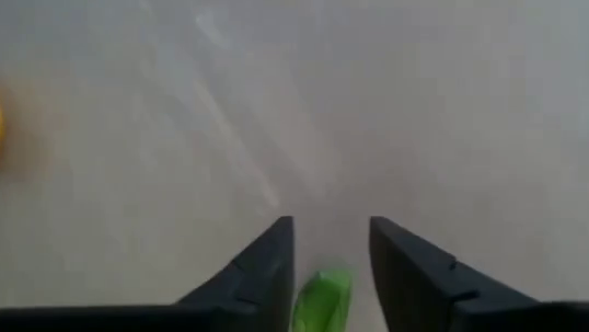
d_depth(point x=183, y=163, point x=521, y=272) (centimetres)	4
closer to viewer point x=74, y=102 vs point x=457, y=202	point x=457, y=202
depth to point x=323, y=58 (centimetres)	20
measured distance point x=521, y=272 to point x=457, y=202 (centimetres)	5
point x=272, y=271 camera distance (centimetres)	7
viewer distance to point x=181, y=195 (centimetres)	21
